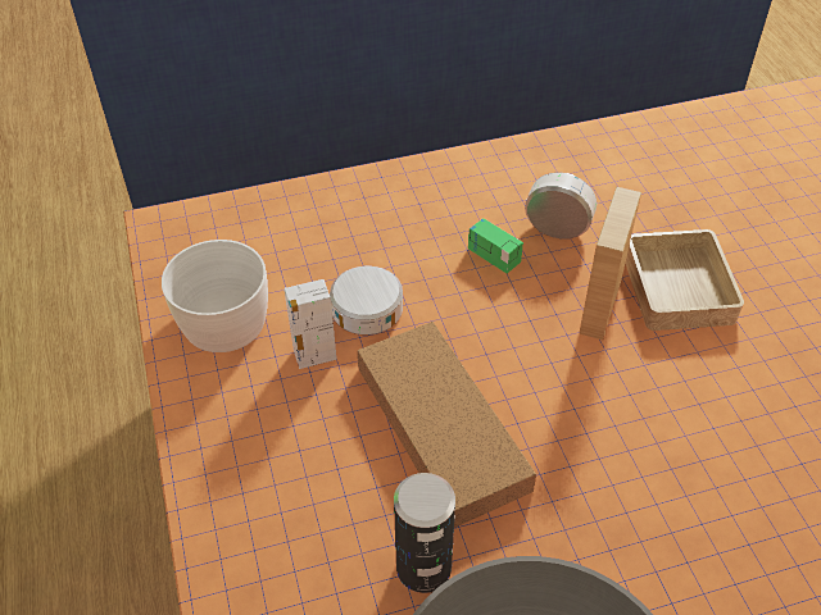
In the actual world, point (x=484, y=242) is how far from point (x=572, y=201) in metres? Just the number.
0.118

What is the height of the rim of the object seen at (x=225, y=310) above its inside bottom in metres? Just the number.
0.074

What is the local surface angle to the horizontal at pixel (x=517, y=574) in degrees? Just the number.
77

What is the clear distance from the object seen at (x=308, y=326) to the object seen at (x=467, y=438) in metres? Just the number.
0.028

